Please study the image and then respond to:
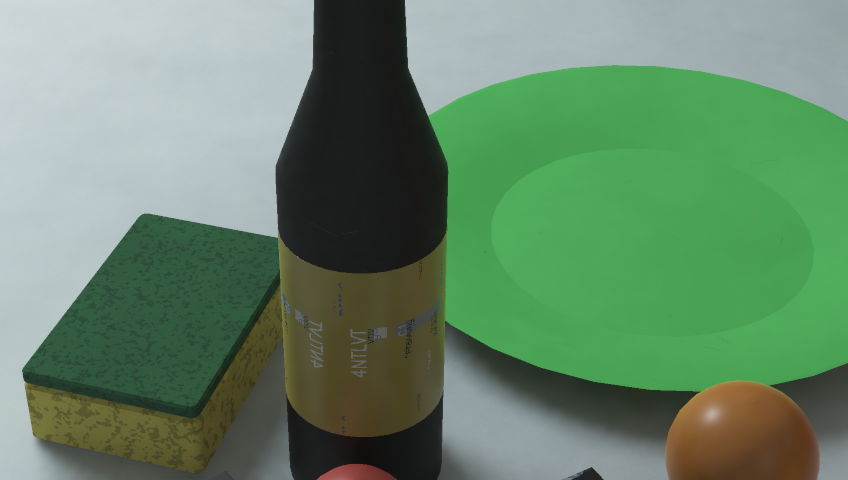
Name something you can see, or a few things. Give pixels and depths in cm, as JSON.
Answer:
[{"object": "sponge", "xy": [160, 344], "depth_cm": 66.0}]

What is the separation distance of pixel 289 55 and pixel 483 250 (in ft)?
0.702

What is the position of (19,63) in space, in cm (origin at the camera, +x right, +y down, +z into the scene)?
(-22.1, -9.6, 90.9)

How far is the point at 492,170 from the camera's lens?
814 mm

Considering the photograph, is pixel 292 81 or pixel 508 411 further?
pixel 292 81

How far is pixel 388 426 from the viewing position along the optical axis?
61.0cm

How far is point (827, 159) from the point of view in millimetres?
815

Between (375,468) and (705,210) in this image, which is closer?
(375,468)

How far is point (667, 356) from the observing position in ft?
2.283

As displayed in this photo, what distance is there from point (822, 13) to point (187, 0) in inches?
14.51

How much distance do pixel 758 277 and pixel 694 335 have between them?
0.054 metres

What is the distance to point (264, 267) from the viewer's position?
0.702m

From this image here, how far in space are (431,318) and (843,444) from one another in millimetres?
189

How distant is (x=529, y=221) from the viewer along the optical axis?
30.94 inches

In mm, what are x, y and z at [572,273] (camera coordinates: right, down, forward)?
(67, 15, 753)

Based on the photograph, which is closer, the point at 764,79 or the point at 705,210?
the point at 705,210

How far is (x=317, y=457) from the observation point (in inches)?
24.60

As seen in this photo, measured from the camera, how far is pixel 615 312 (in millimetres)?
730
